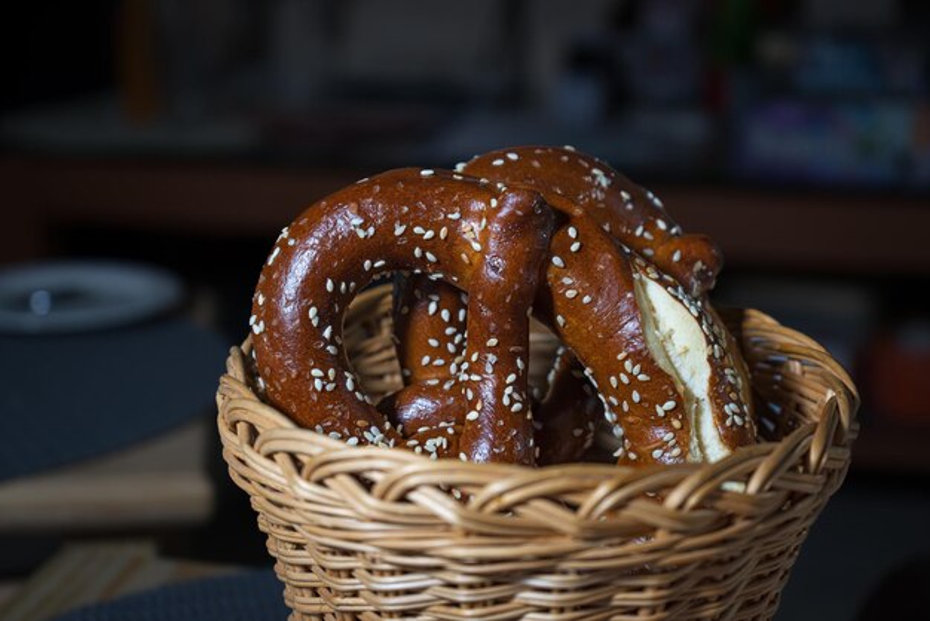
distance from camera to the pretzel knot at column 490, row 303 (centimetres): 50.8
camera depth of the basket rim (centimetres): 45.1
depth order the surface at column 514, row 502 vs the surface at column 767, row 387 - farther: surface at column 767, row 387
